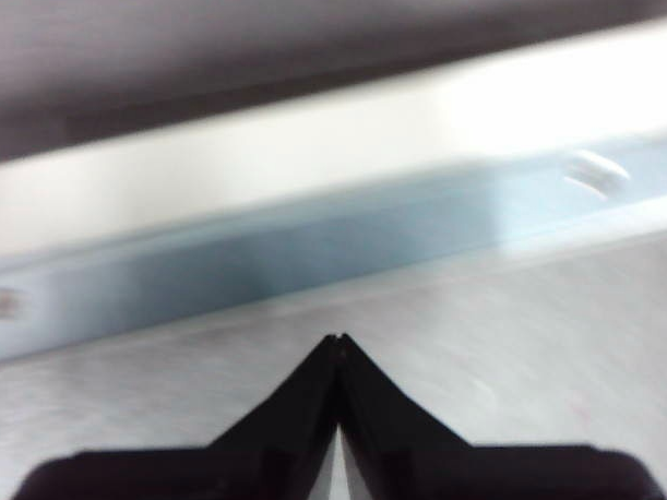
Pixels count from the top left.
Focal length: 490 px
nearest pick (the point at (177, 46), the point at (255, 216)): point at (255, 216)
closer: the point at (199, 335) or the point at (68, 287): point at (68, 287)
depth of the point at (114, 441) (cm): 17.0
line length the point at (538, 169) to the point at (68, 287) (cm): 10.8
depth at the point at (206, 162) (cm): 11.0
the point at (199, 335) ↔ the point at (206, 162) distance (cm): 7.4
